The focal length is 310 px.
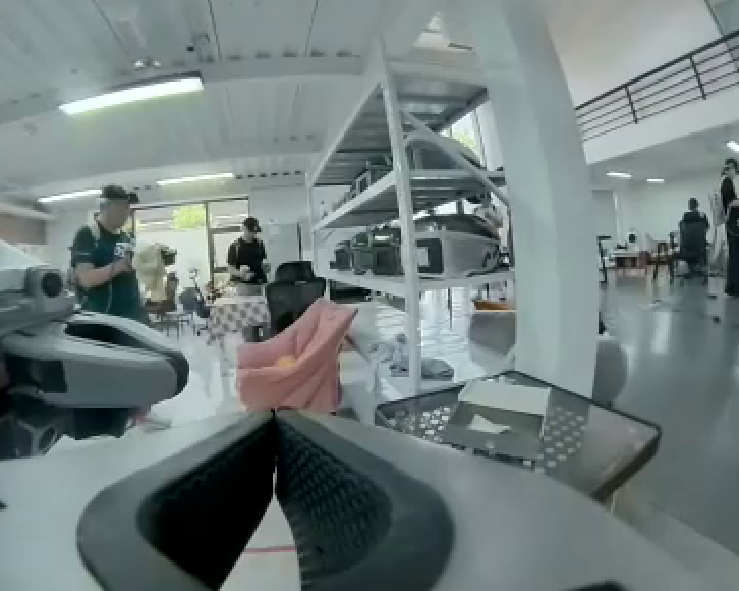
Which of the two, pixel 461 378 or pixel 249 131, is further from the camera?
pixel 249 131

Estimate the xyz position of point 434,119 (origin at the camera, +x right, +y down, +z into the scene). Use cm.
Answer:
(40.4, -95.3, 157.7)

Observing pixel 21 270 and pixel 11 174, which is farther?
pixel 11 174

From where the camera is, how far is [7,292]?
0.102 metres

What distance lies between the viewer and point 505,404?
860 mm

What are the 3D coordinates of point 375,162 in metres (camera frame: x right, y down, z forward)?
(0.056, -0.712, 1.583)

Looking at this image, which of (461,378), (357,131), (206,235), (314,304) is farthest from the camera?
(206,235)

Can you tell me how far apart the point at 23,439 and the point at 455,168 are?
149.1 cm

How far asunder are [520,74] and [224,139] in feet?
11.670

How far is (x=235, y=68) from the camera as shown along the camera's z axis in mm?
1894

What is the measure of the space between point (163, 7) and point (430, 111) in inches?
70.09

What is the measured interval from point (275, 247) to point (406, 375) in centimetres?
359.0

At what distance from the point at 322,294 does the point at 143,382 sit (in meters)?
2.242

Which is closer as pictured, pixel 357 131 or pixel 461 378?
pixel 461 378

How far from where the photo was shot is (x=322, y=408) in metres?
1.649

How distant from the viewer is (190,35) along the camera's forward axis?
1441 millimetres

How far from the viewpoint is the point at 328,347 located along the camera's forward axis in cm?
161.7

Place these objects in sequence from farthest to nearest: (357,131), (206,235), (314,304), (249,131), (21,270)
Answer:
(206,235) → (249,131) → (314,304) → (357,131) → (21,270)

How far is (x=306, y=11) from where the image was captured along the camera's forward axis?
5.118ft

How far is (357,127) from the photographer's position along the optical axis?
5.011 ft

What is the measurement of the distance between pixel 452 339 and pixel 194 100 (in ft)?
9.952

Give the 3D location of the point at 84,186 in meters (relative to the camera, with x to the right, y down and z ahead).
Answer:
(-3.891, -1.454, 2.876)

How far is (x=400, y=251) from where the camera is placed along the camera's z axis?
58.09 inches
